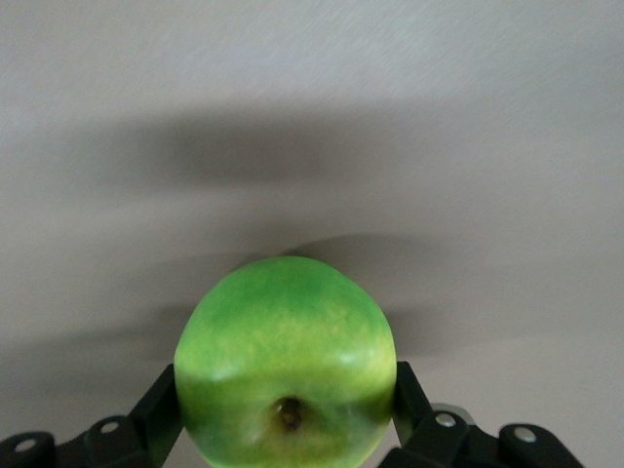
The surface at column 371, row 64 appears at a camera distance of 14.5 cm.
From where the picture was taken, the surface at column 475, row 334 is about 18.8 cm away.
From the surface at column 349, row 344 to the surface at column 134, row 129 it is 12.0 cm.
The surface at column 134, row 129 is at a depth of 15.3 cm.
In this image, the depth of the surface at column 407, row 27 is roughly 14.0 cm.
